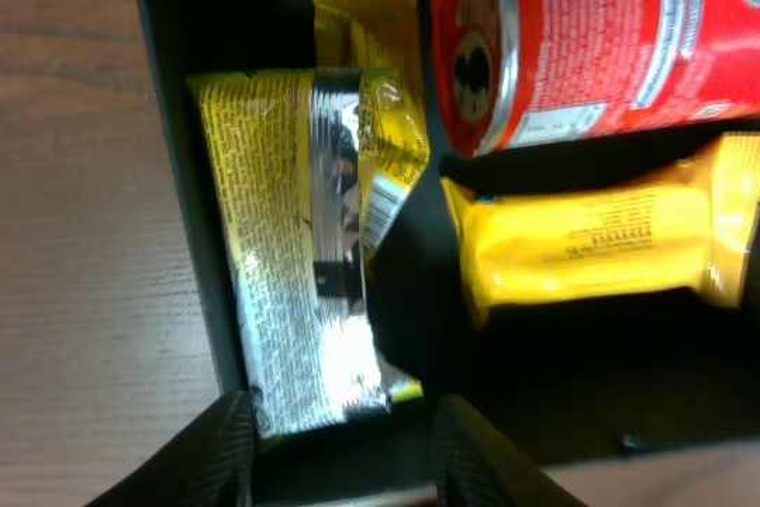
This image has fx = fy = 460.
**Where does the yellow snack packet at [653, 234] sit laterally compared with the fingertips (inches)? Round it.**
right 4 inches

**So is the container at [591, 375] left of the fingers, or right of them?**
right

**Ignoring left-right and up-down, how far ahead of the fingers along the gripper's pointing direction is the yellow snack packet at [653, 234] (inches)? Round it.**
about 3 inches

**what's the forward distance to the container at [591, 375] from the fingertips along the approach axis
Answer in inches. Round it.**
about 3 inches

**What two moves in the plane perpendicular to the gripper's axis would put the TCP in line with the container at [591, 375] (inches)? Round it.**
right 4 inches, down 2 inches

